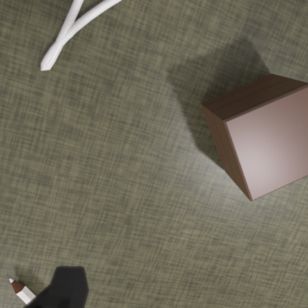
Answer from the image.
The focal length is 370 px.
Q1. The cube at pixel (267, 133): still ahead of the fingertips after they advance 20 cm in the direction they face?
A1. No.

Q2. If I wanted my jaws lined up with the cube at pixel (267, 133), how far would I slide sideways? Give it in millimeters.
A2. 37 mm to the right.

